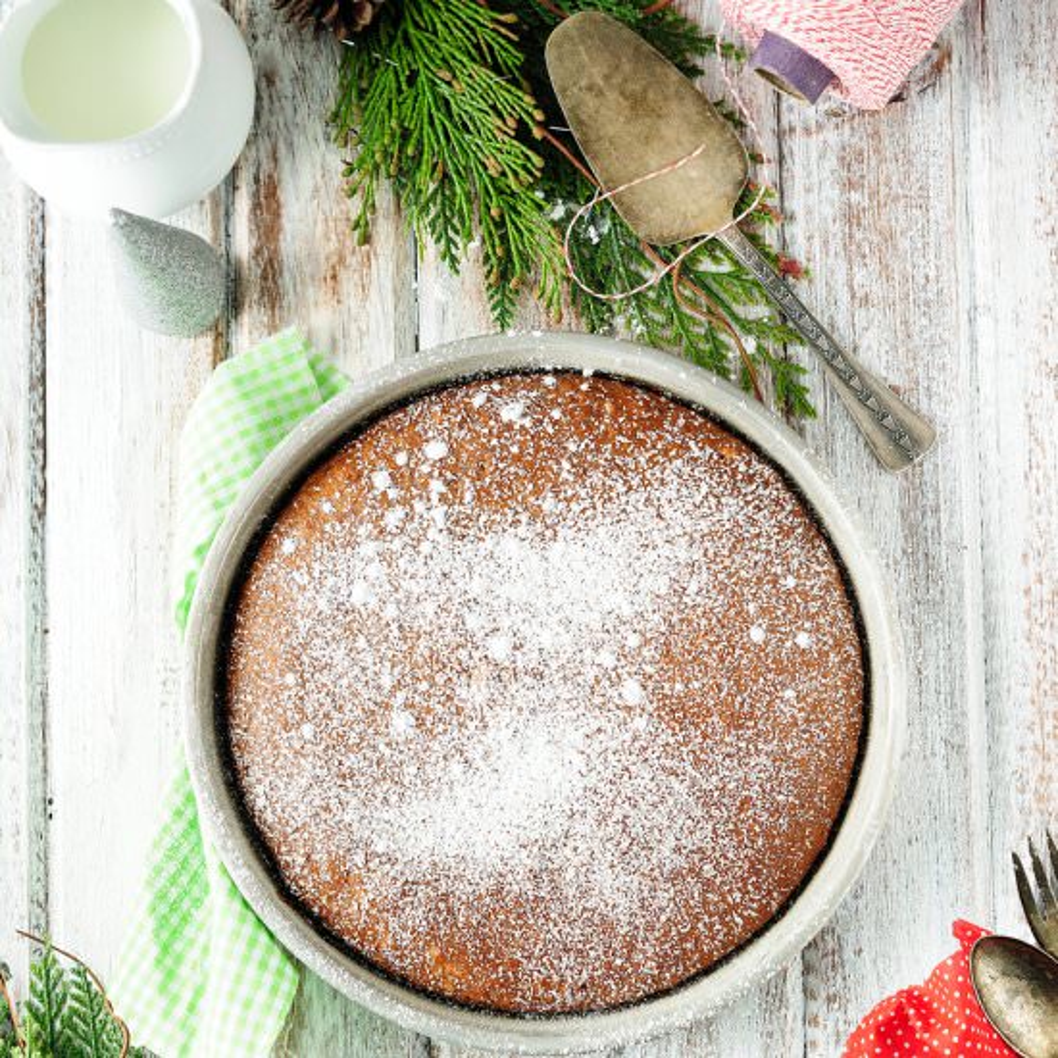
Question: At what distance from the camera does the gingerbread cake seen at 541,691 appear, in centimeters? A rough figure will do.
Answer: approx. 79 centimeters

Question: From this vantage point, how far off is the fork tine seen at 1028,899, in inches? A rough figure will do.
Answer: approx. 33 inches

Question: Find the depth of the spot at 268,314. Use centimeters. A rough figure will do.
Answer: approx. 90 centimeters

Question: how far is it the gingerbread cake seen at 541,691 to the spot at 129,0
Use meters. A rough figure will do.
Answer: approx. 0.32 meters

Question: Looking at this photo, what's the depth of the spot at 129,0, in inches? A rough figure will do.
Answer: approx. 33 inches

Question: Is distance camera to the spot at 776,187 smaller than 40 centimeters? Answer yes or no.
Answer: no

